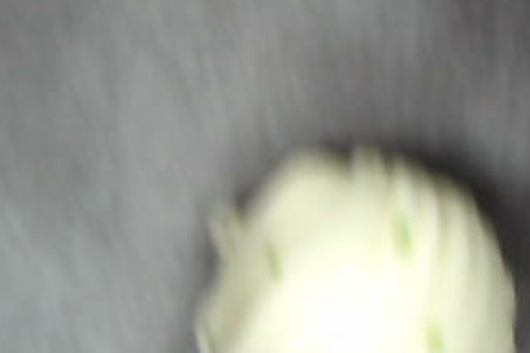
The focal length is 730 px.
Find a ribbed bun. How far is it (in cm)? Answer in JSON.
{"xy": [358, 321], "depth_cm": 11.5}
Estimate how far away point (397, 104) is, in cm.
13.5
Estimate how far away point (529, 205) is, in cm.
13.7
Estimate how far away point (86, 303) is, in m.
0.145
